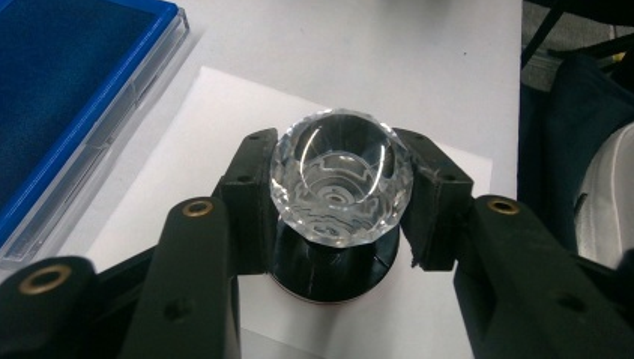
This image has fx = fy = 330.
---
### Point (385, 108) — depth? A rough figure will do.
In this image, the depth of point (385, 108) is roughly 165 mm.

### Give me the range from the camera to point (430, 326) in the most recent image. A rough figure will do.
Point (430, 326) in the most recent image has a depth from the camera of 123 mm.

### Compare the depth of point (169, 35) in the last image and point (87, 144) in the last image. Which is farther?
Comparing how far point (169, 35) in the last image and point (87, 144) in the last image are from the camera, the farther is point (169, 35) in the last image.

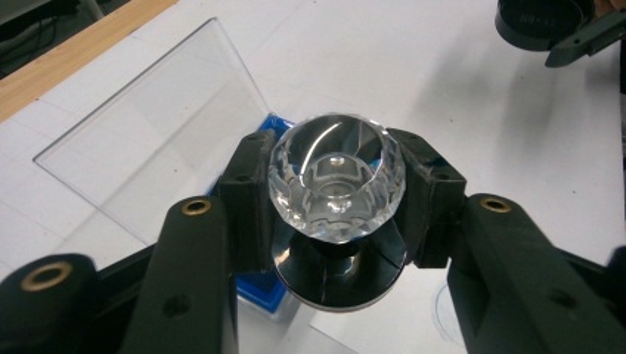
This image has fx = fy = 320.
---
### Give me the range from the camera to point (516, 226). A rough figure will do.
The range from the camera to point (516, 226) is 69 mm.

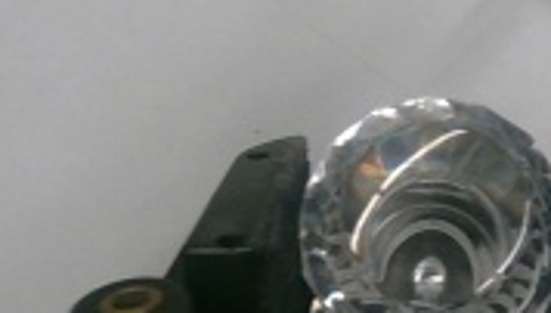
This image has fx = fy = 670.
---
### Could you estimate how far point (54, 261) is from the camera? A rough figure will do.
Along the camera's viewing axis, point (54, 261) is 166 mm out.

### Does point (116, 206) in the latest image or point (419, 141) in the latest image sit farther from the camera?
As for point (116, 206) in the latest image and point (419, 141) in the latest image, the farther away is point (116, 206) in the latest image.

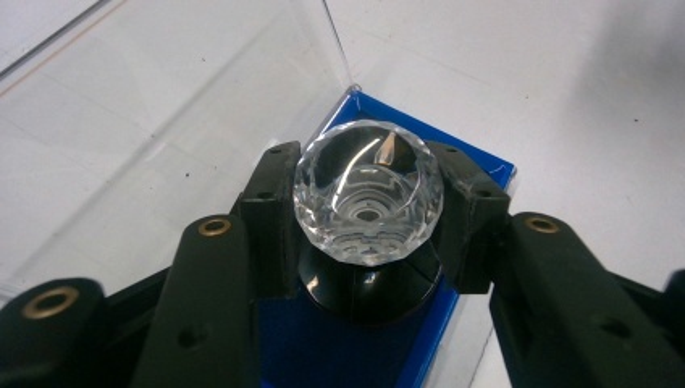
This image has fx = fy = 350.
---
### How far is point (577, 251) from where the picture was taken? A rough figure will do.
The z-distance from the camera to point (577, 251) is 68 mm.

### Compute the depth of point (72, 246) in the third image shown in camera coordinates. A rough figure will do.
The image puts point (72, 246) in the third image shown at a depth of 166 mm.

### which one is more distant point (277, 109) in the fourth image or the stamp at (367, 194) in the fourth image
Depth comparison of point (277, 109) in the fourth image and the stamp at (367, 194) in the fourth image: the farther is point (277, 109) in the fourth image.

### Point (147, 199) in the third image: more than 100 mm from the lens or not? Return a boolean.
true

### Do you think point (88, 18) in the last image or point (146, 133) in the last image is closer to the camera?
For point (88, 18) in the last image versus point (146, 133) in the last image, closer to the camera is point (146, 133) in the last image.

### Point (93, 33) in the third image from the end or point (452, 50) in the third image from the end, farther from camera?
Between point (93, 33) in the third image from the end and point (452, 50) in the third image from the end, the object deeper in the scene is point (93, 33) in the third image from the end.

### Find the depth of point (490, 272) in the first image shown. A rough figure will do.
Point (490, 272) in the first image shown sits 64 mm from the camera.

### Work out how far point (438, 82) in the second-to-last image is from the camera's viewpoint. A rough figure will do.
Along the camera's viewing axis, point (438, 82) in the second-to-last image is 163 mm out.

